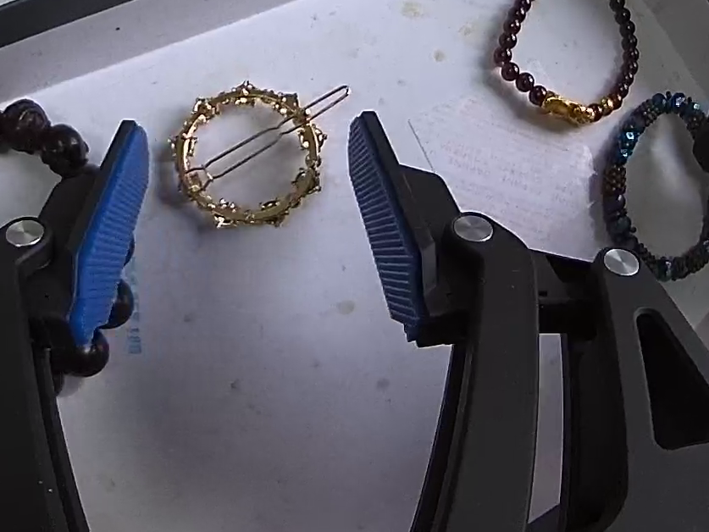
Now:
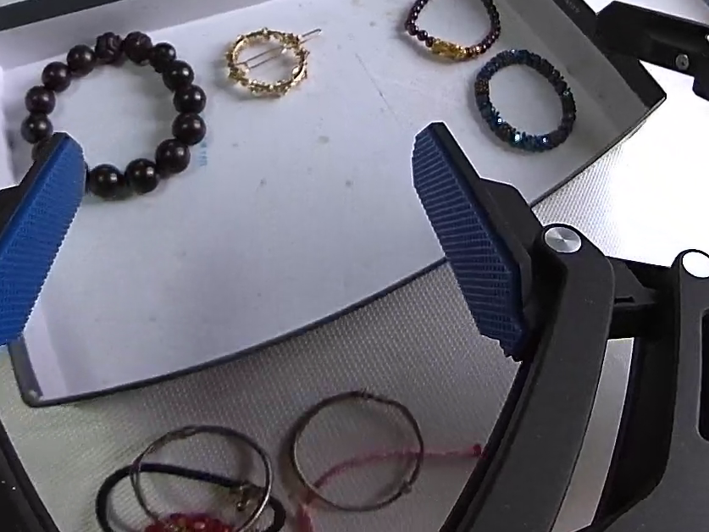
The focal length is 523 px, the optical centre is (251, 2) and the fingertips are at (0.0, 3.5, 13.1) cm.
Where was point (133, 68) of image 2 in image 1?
[24, 159]
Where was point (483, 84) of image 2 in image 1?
[617, 175]
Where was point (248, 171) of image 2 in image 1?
[211, 367]
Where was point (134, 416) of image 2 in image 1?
out of view
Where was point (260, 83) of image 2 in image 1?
[232, 205]
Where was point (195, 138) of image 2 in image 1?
[114, 322]
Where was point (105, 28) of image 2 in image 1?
out of view
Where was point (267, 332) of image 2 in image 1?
out of view
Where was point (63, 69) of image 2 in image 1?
out of view
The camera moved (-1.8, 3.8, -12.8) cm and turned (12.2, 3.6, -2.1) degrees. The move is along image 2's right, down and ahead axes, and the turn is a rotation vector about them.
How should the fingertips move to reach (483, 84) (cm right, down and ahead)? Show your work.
Same point in image 1: (617, 175)
Lens distortion: too large to triangulate
Depth ≈ 23.9 cm
Right of the camera ≈ 11.5 cm
Down from the camera ≈ 4.0 cm
Offset = (right, down, depth) − fingertips = (11.5, 4.0, 23.9) − (0.0, 3.5, 13.1) = (11.5, 0.5, 10.8) cm
Between the fingers? no
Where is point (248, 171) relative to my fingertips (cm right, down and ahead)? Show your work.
Same point in image 1: (211, 367)
Lens distortion: too large to triangulate
Depth ≈ 21.1 cm
Right of the camera ≈ -0.1 cm
Down from the camera ≈ 7.1 cm
Offset = (right, down, depth) − fingertips = (-0.1, 7.1, 21.1) − (0.0, 3.5, 13.1) = (-0.1, 3.6, 8.0) cm
Between the fingers? no
